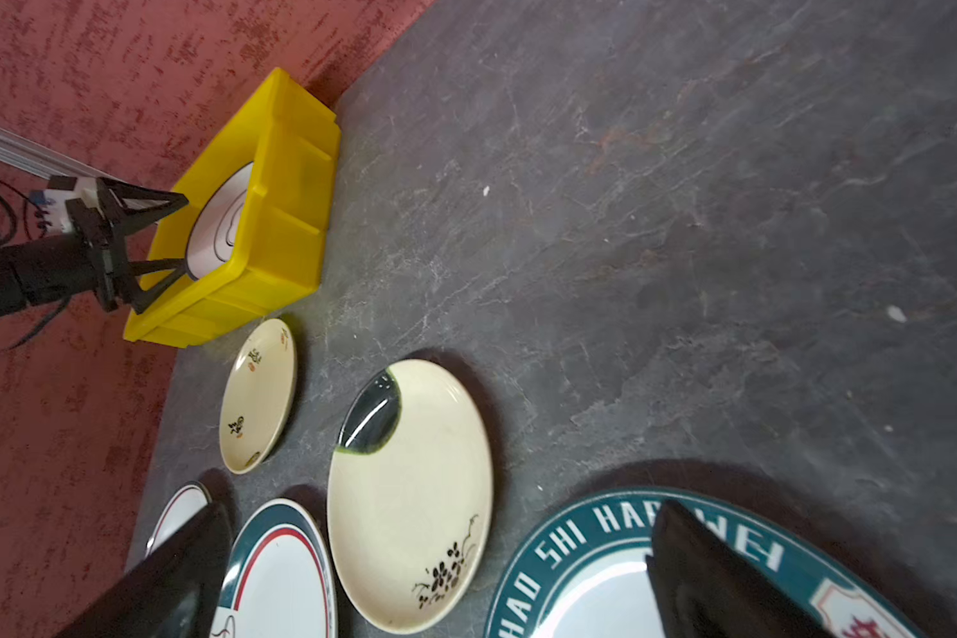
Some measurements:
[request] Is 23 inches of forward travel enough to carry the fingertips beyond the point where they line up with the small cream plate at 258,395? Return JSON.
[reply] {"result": true}
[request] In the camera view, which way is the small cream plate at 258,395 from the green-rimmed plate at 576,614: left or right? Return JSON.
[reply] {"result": "left"}
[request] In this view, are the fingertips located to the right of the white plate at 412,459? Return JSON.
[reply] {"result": true}
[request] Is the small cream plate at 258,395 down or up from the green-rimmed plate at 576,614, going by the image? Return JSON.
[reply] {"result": "up"}
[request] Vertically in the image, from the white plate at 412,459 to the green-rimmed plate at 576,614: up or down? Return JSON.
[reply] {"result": "down"}
